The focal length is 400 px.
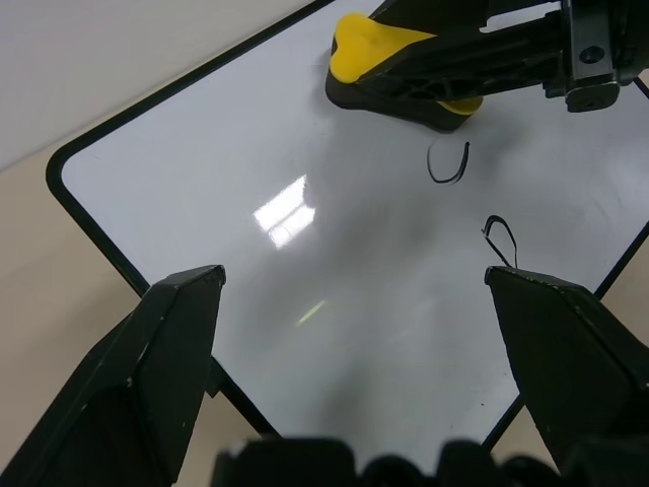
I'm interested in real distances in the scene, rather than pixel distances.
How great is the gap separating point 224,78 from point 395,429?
161 mm

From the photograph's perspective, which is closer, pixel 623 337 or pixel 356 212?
pixel 623 337

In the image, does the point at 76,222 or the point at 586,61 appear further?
the point at 76,222

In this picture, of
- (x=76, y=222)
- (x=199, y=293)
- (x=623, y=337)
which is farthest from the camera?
(x=76, y=222)

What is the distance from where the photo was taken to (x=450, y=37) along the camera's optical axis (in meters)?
0.137

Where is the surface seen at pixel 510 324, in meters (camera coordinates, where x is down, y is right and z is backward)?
(0.019, 0.045, -0.095)

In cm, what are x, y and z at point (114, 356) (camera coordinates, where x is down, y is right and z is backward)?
(1.8, -3.3, -6.3)

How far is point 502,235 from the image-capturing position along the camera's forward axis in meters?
0.188

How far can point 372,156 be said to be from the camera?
0.590 feet

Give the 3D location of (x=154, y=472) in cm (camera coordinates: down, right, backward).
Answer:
(3.9, -2.9, -6.7)

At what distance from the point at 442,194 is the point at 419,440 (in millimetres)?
107

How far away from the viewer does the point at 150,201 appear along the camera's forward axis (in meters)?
0.150

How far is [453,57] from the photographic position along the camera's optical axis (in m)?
0.137

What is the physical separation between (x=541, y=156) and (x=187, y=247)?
7.00 inches

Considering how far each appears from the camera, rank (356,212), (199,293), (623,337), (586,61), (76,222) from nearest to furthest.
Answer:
1. (623,337)
2. (199,293)
3. (586,61)
4. (76,222)
5. (356,212)

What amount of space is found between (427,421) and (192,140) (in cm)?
14.8

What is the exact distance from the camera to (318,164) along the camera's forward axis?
0.172 m

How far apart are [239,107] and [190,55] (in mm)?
34

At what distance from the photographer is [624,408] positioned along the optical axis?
0.199 ft

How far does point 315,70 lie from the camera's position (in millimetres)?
181

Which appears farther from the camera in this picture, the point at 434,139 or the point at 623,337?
the point at 434,139

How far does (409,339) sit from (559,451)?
9.2 cm

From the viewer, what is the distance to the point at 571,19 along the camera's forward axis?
0.379 ft
